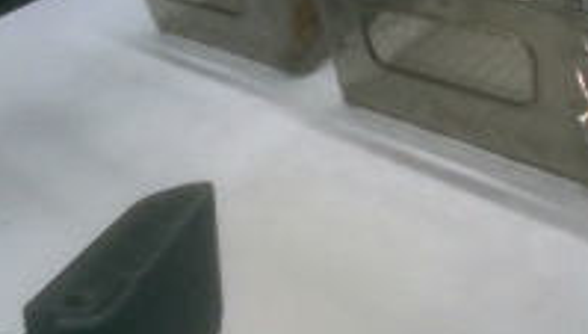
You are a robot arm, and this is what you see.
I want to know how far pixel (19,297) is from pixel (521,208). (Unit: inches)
They're about 8.2 inches apart.
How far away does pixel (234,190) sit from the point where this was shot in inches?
The camera is 11.8 inches from pixel (234,190).
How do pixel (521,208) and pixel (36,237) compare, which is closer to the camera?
It's pixel (521,208).
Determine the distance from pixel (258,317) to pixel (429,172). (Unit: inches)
They're about 3.8 inches apart.
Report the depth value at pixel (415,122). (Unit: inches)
The depth is 11.6 inches.
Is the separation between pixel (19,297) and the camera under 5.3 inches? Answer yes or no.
no
